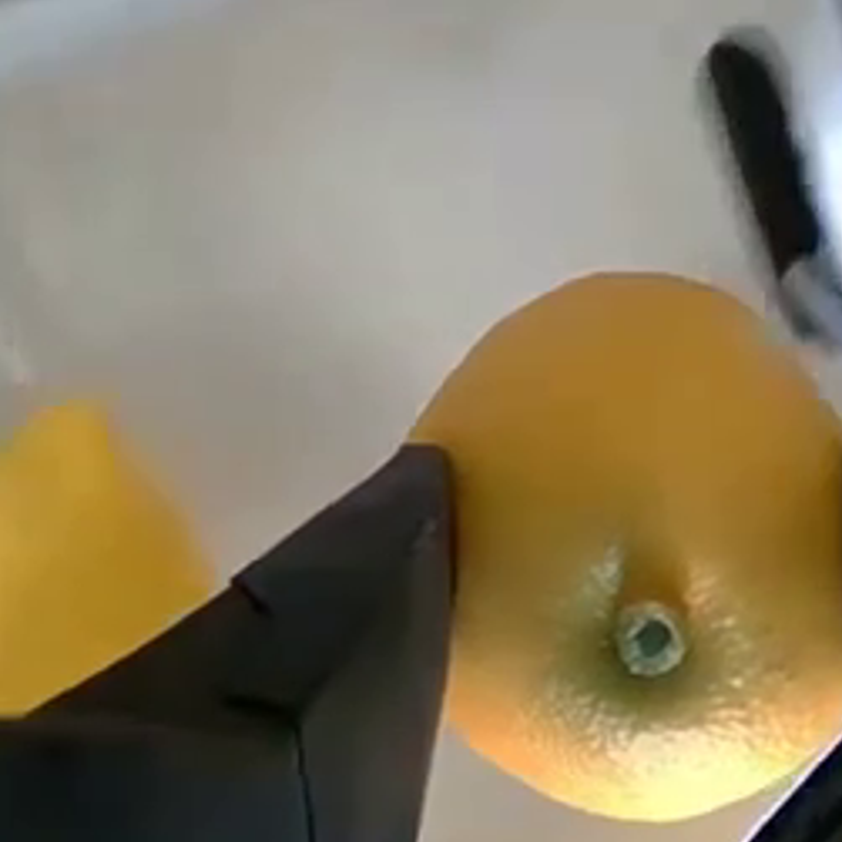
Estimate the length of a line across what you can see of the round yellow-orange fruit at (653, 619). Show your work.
Physical span ≈ 5.2 cm
Edge pixels: (608, 277), (680, 819)
Span in the image = sqrt((680 - 608)^2 + (819 - 277)^2) = 547 px
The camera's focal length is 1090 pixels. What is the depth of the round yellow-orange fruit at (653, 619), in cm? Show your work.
Distance from the camera = focal length * physical span / span in the image = 1090 * 5.2 / 547 = 10.4 cm
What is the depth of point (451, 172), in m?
0.211
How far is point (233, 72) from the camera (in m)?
0.186
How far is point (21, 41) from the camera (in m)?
0.166
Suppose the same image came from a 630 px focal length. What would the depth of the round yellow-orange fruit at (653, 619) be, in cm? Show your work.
Distance from the camera = focal length * physical span / span in the image = 630 * 5.2 / 547 = 6.0 cm
